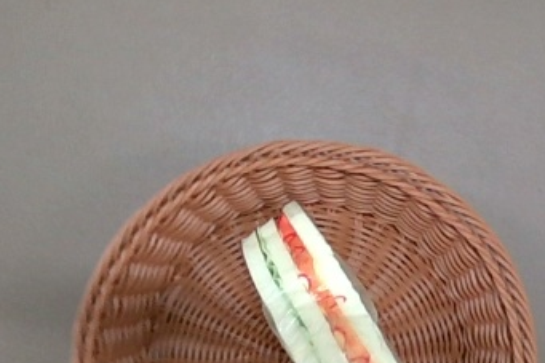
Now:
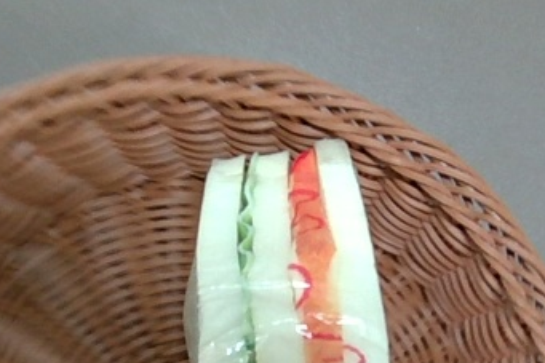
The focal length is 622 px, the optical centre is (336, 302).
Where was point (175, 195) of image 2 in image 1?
[234, 230]
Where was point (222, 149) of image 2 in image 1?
[252, 195]
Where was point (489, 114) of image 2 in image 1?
[395, 108]
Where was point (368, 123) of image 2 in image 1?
[325, 152]
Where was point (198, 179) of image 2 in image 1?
[244, 215]
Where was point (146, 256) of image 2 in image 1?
[233, 269]
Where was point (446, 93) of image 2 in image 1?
[364, 106]
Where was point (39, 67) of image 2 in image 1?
[131, 188]
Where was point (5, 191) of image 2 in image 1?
[150, 263]
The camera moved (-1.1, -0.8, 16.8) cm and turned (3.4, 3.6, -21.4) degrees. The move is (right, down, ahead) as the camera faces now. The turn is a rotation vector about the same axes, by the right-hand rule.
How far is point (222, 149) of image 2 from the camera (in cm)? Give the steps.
Same point in image 1: (252, 195)
Lens distortion: small
Without the rotation = (252, 195) rotated by (-3.4, -3.6, 21.4) degrees = (252, 201)
Shift in y = 201 - 149 = 52 px
Pixels from centre = 201 - 302 = -101 px
Depth = (focal length * move down - pixels from centre * move ahead) / shift = (622 * (-0.8) - (-101) * 16.8) / 52 = (-497.6 - (-1696.8)) / 52 = 1199.2 / 52 = 23.1 cm
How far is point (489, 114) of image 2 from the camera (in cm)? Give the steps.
Same point in image 1: (395, 108)
Lens distortion: small
Without the rotation = (395, 108) rotated by (-3.4, -3.6, 21.4) degrees = (414, 175)
Shift in x = 414 - 489 = -75 px
Pixels from centre = 414 - 336 = 78 px
Depth = (focal length * move right - pixels from centre * move ahead) / shift = (622 * (-1.1) - 78 * 16.8) / (-75) = (-684.2 - 1310.4) / (-75) = -1994.6 / (-75) = 26.6 cm
